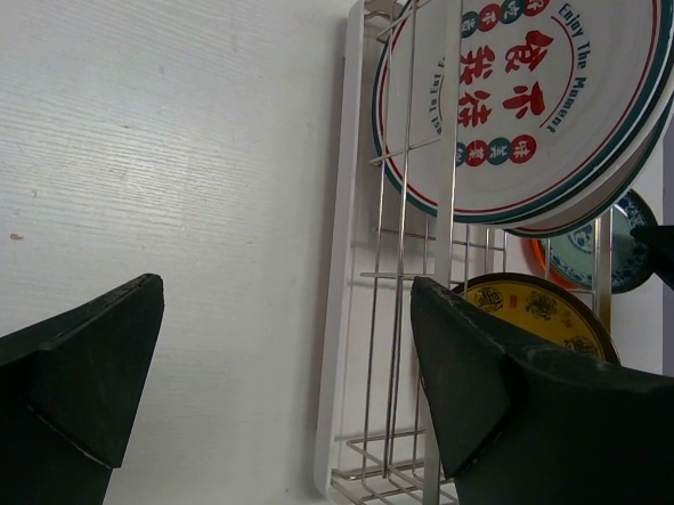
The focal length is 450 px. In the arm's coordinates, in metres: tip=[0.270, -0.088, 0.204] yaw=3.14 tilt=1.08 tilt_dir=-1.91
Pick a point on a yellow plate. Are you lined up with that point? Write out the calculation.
Yellow plate: at (526, 300)
Where the gripper would land if lowered straight down: (152, 282)
Offset right in the picture ≈ 0.272 m
Offset up in the picture ≈ -0.015 m
Picture right, in the arm's axes = (cos(yaw), sin(yaw)) = (cos(3.14), sin(3.14)) = (-1.000, 0.002)
Picture up, in the arm's axes = (-sin(yaw), cos(yaw)) = (-0.002, -1.000)
Move = offset right × picture right + offset up × picture up = 0.272 × (-1.000, 0.002) + (-0.015) × (-0.002, -1.000) = (-0.272, 0.016) m
Goal = tip + move = (0.270, -0.088) + (-0.272, 0.016) = (-0.002, -0.072) m
Length of the move = √((-0.272)² + 0.016²) = 0.272 m
Lined up (within 0.02 m)? 0.272 ≥ 0.02, so no
